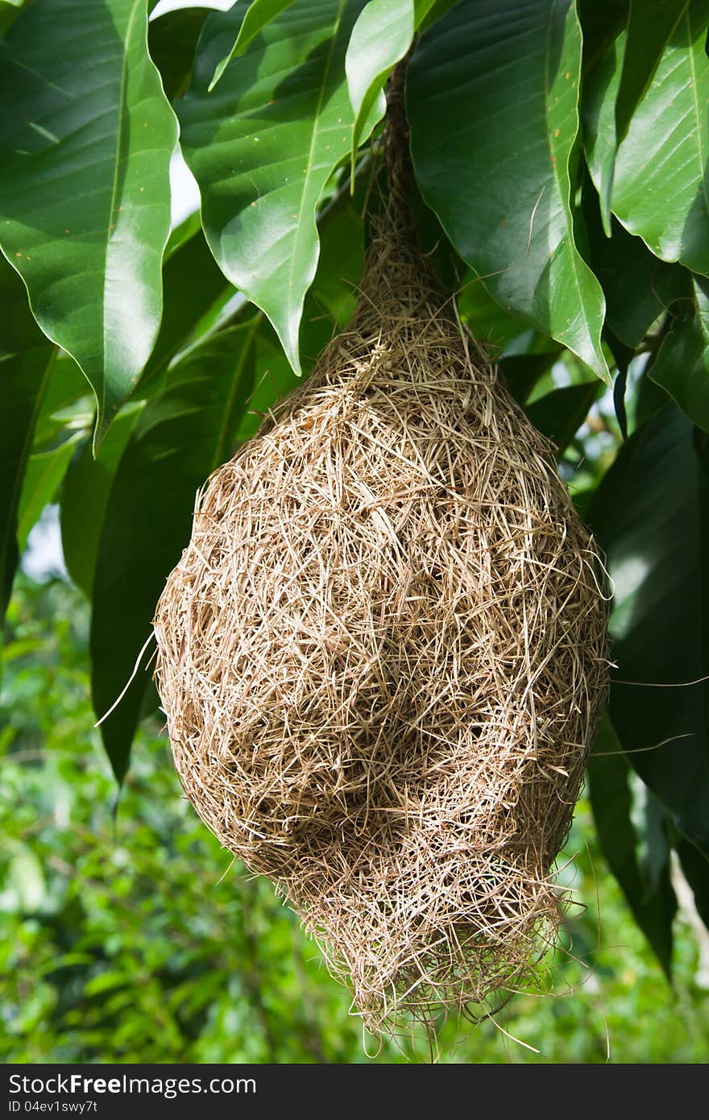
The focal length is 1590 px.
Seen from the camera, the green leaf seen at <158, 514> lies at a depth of 20.3 in.
